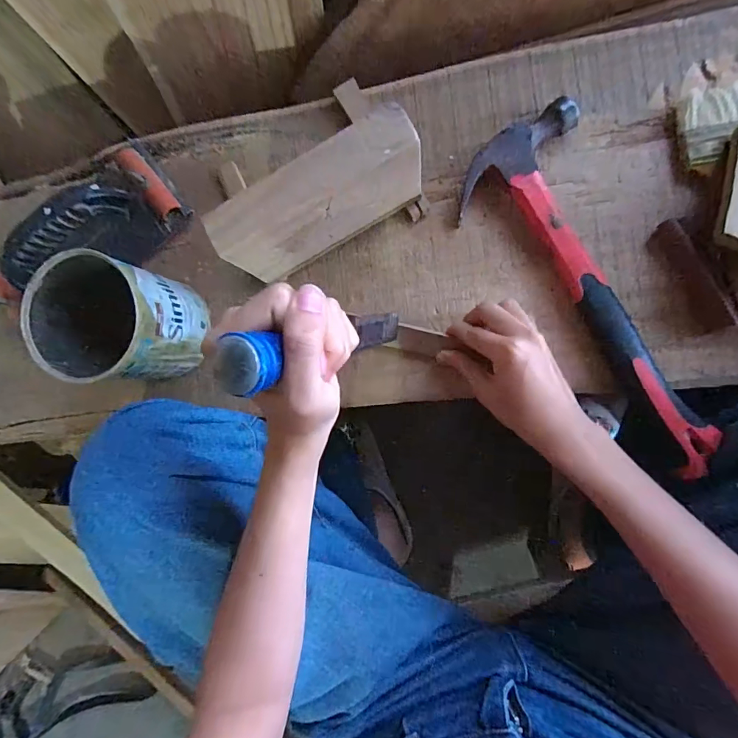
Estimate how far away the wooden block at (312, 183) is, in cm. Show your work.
Opposite edges: (225, 261), (420, 138)
Actual size parallel to the image plane ≈ 19.2 cm
Apparent size = sqrt((420 - 225)^2 + (261 - 138)^2) = 231 px
Focal length ≈ 430 px
Depth = focal length * actual size / apparent size = 430 * 19.2 / 231 = 35.7 cm
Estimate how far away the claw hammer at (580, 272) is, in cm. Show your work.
Opposite edges: (521, 120), (680, 478)
Actual size parallel to the image plane ≈ 33.8 cm
Apparent size = sqrt((680 - 521)^2 + (478 - 120)^2) = 392 px
Depth = focal length * actual size / apparent size = 430 * 33.8 / 392 = 37.1 cm
